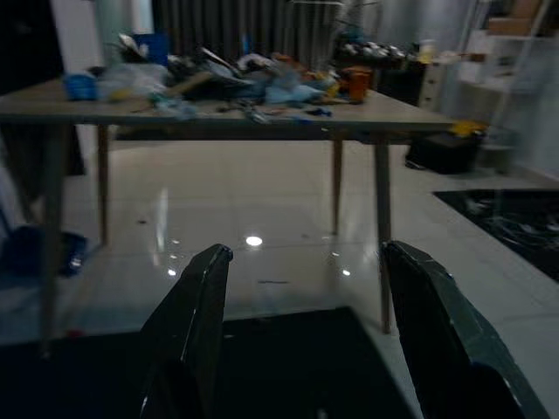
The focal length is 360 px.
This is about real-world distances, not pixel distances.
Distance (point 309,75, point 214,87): 35 centimeters
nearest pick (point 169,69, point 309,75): point 169,69
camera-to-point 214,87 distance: 101 centimeters
